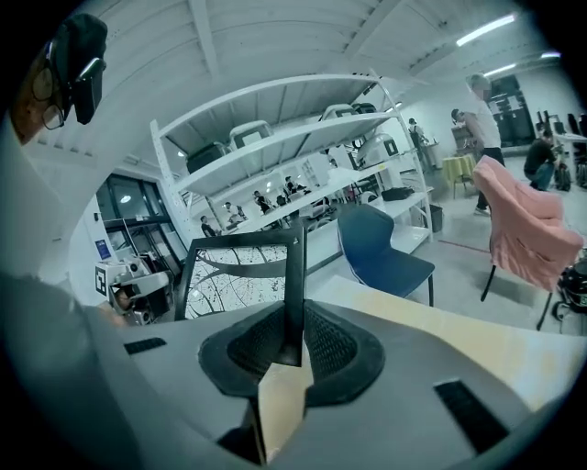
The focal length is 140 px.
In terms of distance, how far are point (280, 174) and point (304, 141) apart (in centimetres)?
621.5

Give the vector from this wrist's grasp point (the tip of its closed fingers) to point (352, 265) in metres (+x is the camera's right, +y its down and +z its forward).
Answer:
(0.390, 0.172, 0.780)

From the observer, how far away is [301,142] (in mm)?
1033

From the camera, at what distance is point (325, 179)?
4.66m

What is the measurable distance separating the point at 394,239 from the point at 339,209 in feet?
7.86

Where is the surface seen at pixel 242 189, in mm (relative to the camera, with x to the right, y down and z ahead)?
(-2631, -2117, 6347)

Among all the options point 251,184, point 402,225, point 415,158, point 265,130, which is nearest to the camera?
point 265,130

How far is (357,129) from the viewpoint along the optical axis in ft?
3.73

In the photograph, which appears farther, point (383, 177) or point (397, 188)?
point (383, 177)

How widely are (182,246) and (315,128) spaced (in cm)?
698.3

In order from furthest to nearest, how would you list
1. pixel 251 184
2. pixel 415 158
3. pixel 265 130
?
pixel 251 184
pixel 415 158
pixel 265 130

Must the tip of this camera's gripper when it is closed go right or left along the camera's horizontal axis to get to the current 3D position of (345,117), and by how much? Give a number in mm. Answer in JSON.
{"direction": "right", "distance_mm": 364}

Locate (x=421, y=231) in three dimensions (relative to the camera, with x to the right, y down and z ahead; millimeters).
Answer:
(1422, -10, 1251)

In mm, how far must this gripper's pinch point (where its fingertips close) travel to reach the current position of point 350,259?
841

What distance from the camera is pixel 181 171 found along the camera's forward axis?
5.53 metres

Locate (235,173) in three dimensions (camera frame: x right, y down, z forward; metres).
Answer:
(-0.487, -0.476, 0.998)

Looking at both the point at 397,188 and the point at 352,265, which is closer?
the point at 352,265

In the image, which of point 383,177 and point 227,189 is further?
point 383,177

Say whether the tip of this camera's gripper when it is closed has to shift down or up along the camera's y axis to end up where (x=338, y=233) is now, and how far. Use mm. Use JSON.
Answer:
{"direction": "up", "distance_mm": 47}

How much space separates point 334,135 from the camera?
3.590ft

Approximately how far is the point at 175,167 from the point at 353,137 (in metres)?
7.68

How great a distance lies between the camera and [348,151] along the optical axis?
3.41m

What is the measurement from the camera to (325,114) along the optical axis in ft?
3.37

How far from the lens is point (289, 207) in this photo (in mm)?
824

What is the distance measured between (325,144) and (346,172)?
2.024 feet

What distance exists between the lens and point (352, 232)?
2.845 feet

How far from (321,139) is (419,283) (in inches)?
50.28
